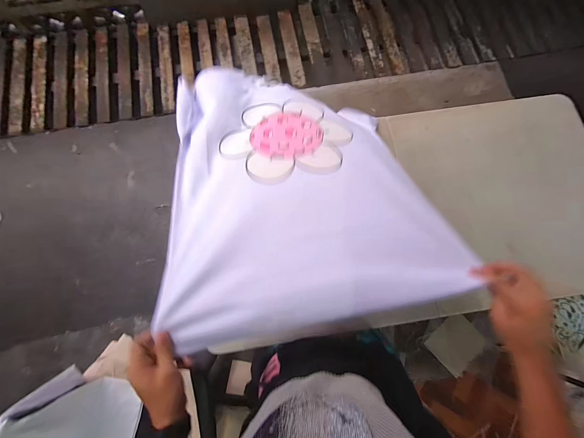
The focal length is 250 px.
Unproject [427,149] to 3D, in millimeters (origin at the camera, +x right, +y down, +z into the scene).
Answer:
(425, -220, 779)

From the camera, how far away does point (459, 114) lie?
0.75 meters

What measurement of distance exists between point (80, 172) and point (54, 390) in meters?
1.31

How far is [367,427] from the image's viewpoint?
26.8 centimetres

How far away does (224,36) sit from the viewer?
178.0 cm

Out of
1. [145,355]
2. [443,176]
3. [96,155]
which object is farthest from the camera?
[96,155]

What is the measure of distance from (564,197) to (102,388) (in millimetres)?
1573

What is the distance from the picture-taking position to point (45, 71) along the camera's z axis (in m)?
1.65

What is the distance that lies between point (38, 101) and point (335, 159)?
84.29 inches

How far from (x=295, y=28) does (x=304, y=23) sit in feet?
0.25

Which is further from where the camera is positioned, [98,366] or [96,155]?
[96,155]

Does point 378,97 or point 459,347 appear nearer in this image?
point 459,347

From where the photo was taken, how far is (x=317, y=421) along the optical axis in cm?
27.9

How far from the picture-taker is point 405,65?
69.20 inches

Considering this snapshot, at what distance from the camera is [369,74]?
5.839 feet

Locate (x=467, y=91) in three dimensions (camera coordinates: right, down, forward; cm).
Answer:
(119.2, -87.0, 168.3)

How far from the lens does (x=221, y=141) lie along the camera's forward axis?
0.59m

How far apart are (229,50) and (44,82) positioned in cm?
123.8

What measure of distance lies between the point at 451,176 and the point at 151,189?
1.55m

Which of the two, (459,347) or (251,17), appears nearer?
(459,347)

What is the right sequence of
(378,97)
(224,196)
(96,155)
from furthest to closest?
(378,97)
(96,155)
(224,196)

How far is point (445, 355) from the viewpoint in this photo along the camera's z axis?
1268 mm

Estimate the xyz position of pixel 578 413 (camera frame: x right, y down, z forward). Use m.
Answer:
(1.211, 0.821, 1.050)
